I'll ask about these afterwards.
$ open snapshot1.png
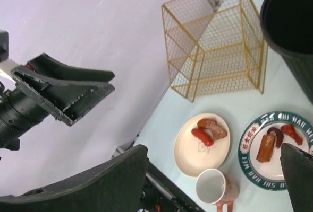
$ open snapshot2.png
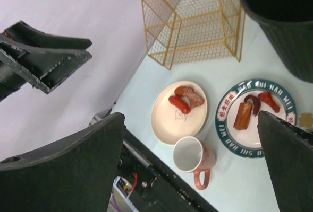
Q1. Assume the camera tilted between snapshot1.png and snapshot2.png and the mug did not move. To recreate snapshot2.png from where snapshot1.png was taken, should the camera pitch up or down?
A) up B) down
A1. B

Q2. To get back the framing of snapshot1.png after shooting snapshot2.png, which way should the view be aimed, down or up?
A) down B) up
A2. B

